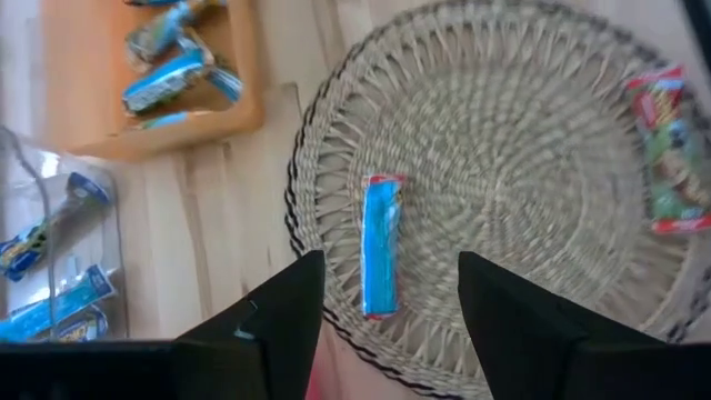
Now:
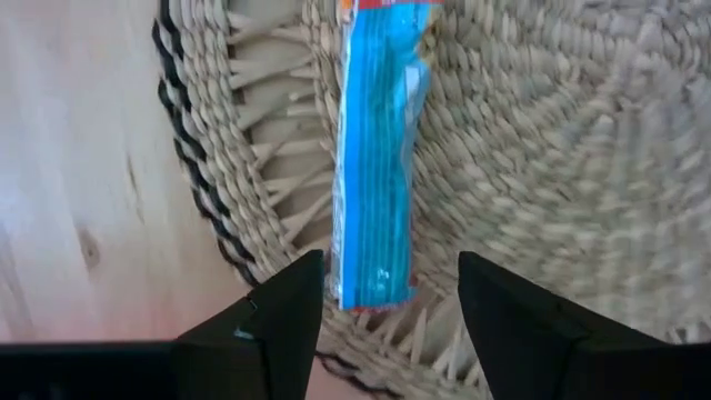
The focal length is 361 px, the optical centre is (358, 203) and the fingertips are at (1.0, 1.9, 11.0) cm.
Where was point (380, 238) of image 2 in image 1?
[380, 279]
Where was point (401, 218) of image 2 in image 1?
[389, 269]
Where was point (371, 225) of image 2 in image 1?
[376, 273]
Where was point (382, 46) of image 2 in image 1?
[379, 199]
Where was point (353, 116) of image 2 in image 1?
[367, 226]
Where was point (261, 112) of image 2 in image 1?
[329, 227]
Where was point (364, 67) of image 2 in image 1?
[372, 207]
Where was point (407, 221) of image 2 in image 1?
[392, 271]
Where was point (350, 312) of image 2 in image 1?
[369, 321]
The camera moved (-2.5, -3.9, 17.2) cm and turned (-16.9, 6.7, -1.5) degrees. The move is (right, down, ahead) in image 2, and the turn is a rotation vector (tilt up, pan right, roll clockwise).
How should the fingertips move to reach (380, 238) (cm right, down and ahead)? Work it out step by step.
Same point in image 1: (380, 279)
Lens distortion: small
Corrected for the turn = (380, 279) rotated by (16.9, -6.7, 1.5) degrees = (337, 171)
Disparity in y = 171 - 238 = -67 px
Pixels from centre = 171 - 203 = -32 px
Depth = (focal length * move down - pixels from centre * move ahead) / disparity = (361 * (-3.9) - (-32) * 17.2) / (-67) = (-1407.9 - (-550.4)) / (-67) = -857.5 / (-67) = 12.8 cm
Right of the camera = (x - centre x) * depth / focal length = (380 - 358) * 12.8 / 361 = 0.8 cm
Down from the camera = (y - centre y) * depth / focal length = (238 - 203) * 12.8 / 361 = 1.2 cm
Offset = (right, down, depth) - fingertips = (0.8, 1.2, 12.8) - (1.0, 1.9, 11.0) = (-0.2, -0.7, 1.8) cm
Between the fingers? no
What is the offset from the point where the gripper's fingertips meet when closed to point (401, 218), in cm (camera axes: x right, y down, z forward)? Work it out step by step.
Same point in image 1: (389, 269)
Lens distortion: small
Corrected for the turn = (389, 269) rotated by (16.9, -6.7, 1.5) degrees = (346, 162)
Disparity in y = 162 - 218 = -56 px
Pixels from centre = 162 - 203 = -41 px
Depth = (focal length * move down - pixels from centre * move ahead) / disparity = (361 * (-3.9) - (-41) * 17.2) / (-56) = (-1407.9 - (-705.2)) / (-56) = -702.7 / (-56) = 12.5 cm
Right of the camera = (x - centre x) * depth / focal length = (401 - 358) * 12.5 / 361 = 1.5 cm
Down from the camera = (y - centre y) * depth / focal length = (218 - 203) * 12.5 / 361 = 0.5 cm
Offset = (right, down, depth) - fingertips = (1.5, 0.5, 12.5) - (1.0, 1.9, 11.0) = (0.5, -1.4, 1.5) cm
Between the fingers? no
